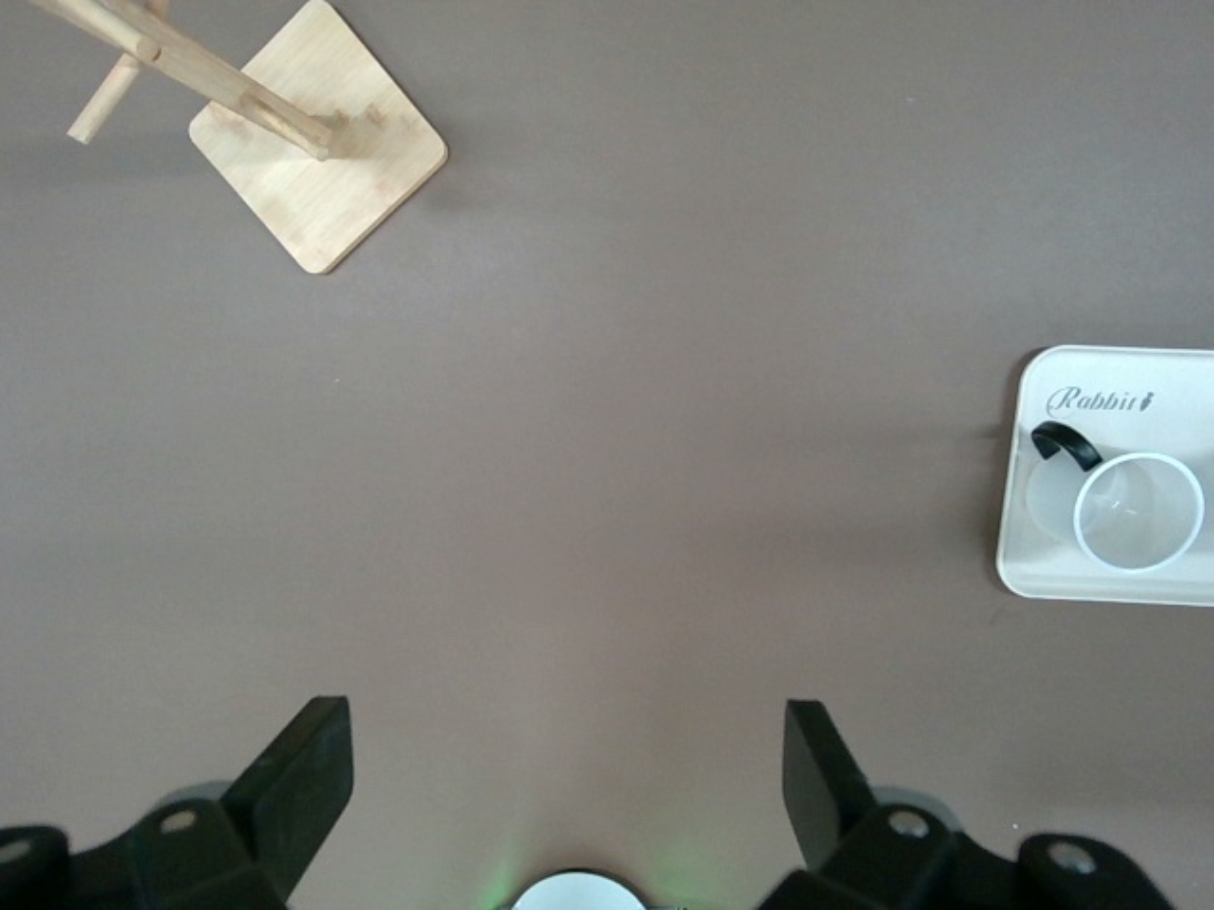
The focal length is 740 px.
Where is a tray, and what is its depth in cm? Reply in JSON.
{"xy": [1135, 399], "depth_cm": 61.5}
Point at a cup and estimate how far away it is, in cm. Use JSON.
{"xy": [1131, 510], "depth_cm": 63.0}
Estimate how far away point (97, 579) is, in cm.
68.8
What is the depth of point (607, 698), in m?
0.688
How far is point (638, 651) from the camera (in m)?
0.678
